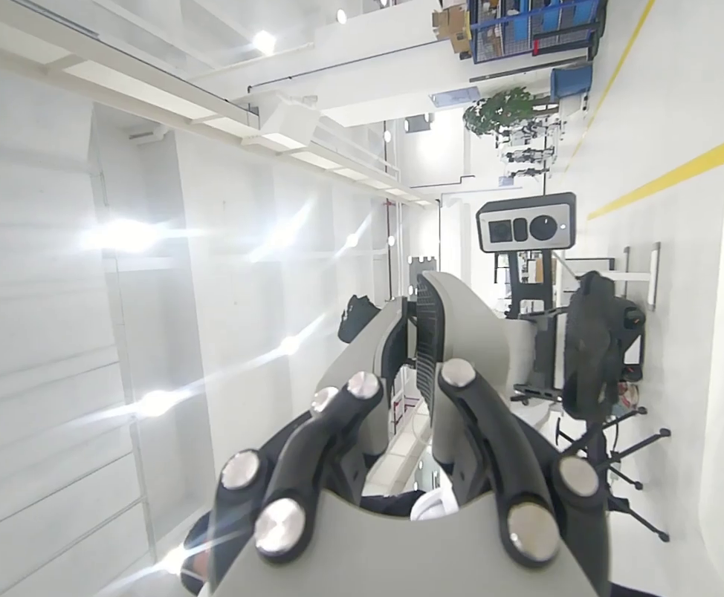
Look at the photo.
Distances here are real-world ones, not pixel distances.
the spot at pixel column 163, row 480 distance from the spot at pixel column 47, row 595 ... 1.2 meters
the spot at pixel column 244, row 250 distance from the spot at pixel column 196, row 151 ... 1.4 meters
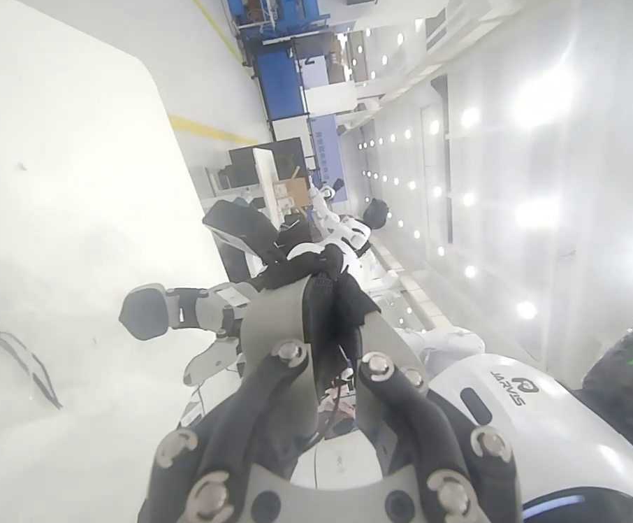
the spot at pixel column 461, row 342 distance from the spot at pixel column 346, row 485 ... 0.4 meters
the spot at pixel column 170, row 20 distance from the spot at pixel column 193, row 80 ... 0.4 meters
